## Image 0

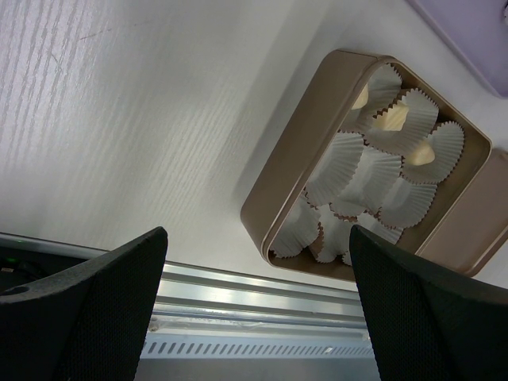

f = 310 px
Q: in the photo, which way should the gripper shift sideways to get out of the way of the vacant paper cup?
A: left
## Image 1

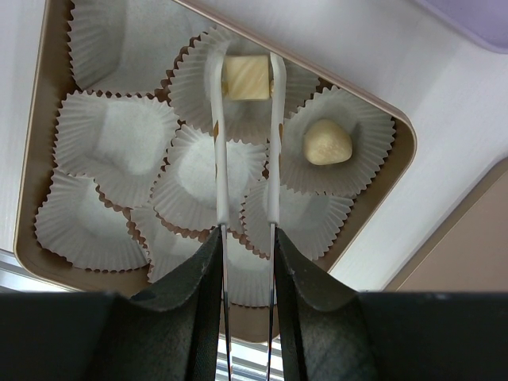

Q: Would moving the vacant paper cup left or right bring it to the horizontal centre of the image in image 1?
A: right
